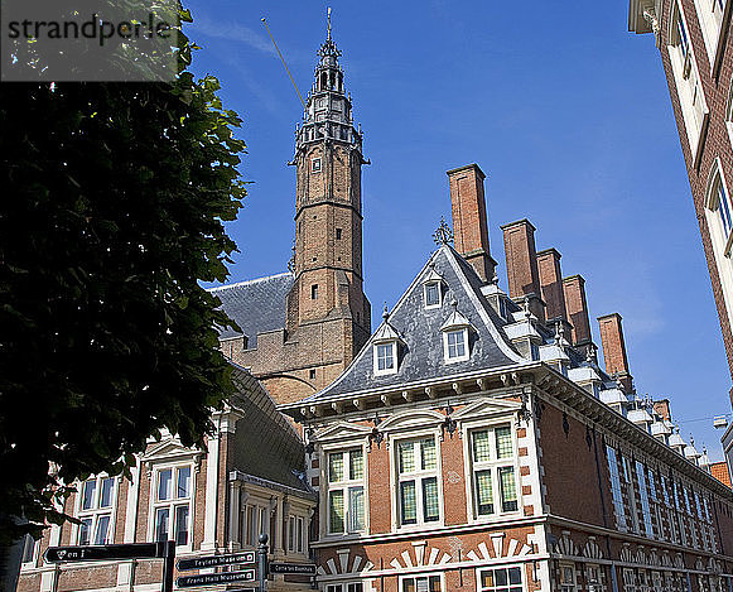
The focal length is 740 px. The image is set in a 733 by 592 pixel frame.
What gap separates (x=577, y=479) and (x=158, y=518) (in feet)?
40.6

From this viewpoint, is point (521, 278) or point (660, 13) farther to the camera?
point (521, 278)

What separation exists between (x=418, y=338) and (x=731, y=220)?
13093 millimetres

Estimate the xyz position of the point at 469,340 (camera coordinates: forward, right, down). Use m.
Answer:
(22.43, 3.15, 1.34)

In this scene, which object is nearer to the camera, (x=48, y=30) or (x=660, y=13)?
(x=48, y=30)

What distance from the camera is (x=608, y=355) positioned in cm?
4058

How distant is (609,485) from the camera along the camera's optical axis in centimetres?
2537

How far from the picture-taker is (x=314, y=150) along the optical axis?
4182 centimetres

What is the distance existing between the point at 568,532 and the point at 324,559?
7.06 meters

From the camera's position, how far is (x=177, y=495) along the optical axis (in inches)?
807

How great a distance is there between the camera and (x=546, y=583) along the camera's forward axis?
18.7 m

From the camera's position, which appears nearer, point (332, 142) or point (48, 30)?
point (48, 30)

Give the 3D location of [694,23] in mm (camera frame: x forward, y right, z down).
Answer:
(11673, 5196, -4318)

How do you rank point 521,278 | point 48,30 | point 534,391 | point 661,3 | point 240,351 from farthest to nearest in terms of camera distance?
point 240,351, point 521,278, point 534,391, point 661,3, point 48,30

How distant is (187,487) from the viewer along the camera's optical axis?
2048 cm

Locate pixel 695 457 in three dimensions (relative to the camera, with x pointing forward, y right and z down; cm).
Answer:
(4148, 1851, 907)

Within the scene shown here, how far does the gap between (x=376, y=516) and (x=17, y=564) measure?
48.2 feet

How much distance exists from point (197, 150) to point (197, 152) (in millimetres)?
24

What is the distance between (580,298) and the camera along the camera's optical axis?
128 ft

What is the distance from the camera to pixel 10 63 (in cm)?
676

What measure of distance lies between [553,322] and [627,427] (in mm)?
6470

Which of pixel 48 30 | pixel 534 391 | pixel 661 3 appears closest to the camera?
pixel 48 30

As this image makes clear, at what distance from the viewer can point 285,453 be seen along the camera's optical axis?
2473cm
